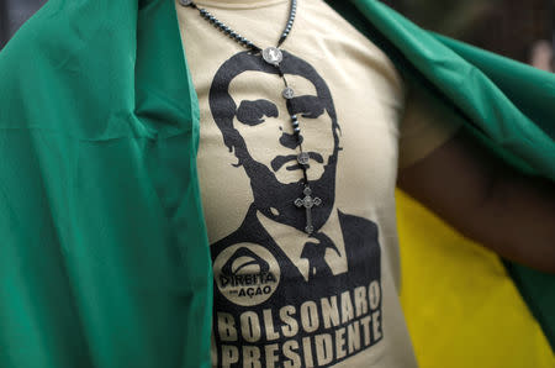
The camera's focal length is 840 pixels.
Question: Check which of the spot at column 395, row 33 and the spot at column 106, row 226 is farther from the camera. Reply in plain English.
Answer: Of the spot at column 395, row 33 and the spot at column 106, row 226, the one sitting further away is the spot at column 395, row 33.

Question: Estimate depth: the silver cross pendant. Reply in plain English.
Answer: Relative to the camera, the silver cross pendant sits at a depth of 96 centimeters.

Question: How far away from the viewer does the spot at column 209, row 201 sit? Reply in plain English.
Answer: The spot at column 209, row 201 is at a depth of 93 centimeters.

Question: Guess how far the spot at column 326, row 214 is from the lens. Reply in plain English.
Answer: Looking through the camera, the spot at column 326, row 214 is about 98 centimeters away.

